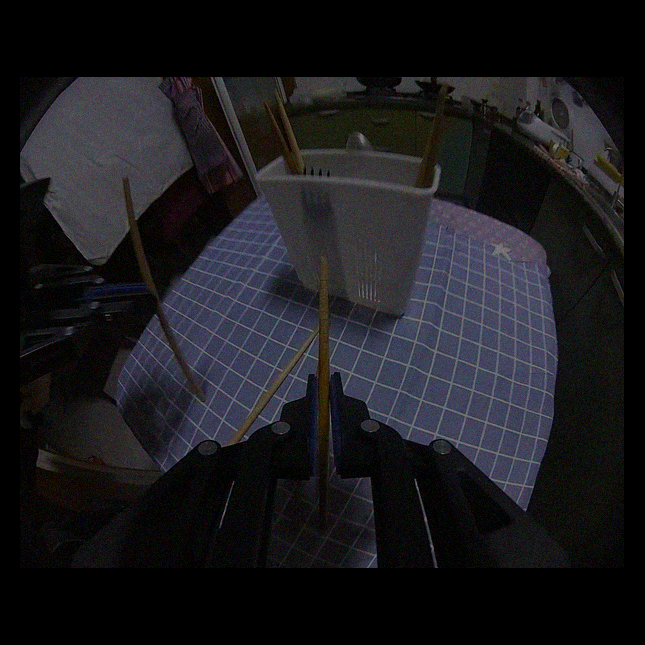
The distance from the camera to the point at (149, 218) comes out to 94.3 cm.
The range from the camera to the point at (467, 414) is 18.6 cm.
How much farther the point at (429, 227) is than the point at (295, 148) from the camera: 14.2 cm.
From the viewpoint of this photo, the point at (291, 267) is 31.9 cm away.
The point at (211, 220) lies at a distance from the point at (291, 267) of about 141.1 cm.
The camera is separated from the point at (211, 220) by 135.9 cm.
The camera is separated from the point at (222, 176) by 102.8 cm.
